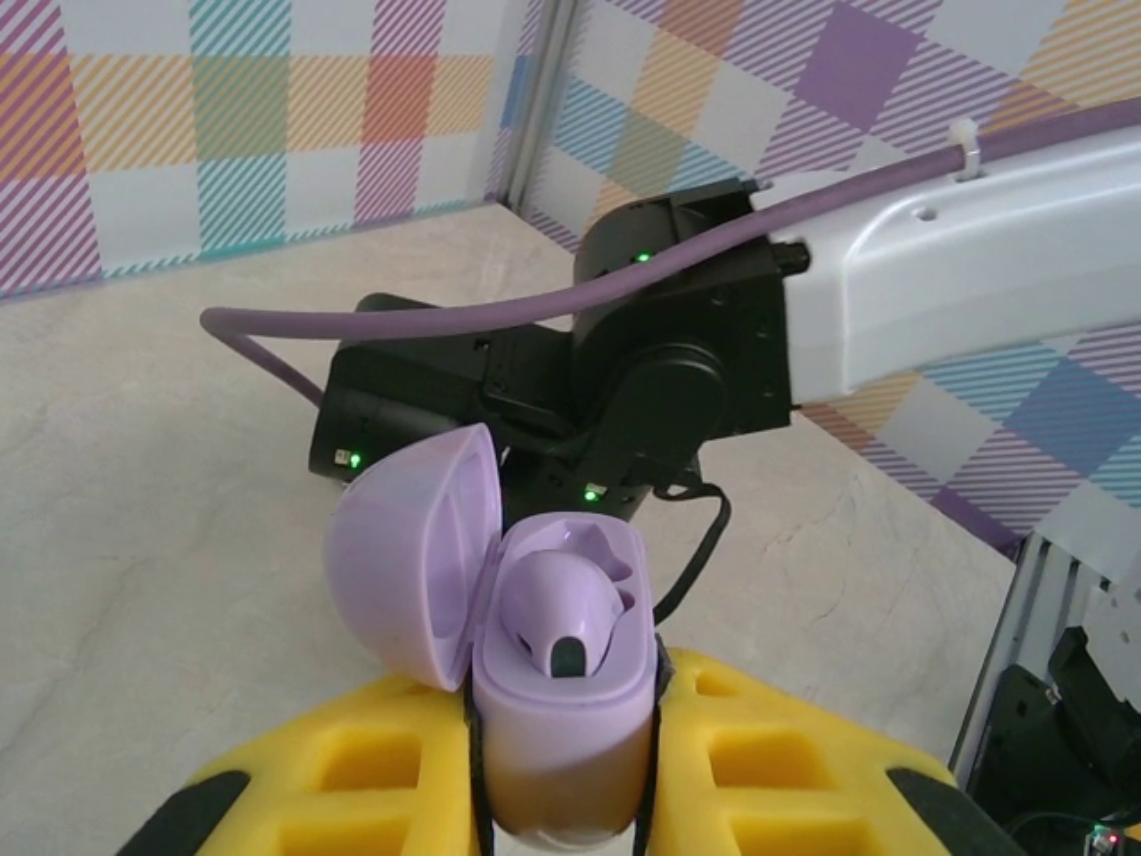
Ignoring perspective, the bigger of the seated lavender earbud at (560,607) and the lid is the lid.
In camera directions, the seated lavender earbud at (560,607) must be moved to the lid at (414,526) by 16 millimeters to the left, 8 millimeters up and 2 millimeters forward.
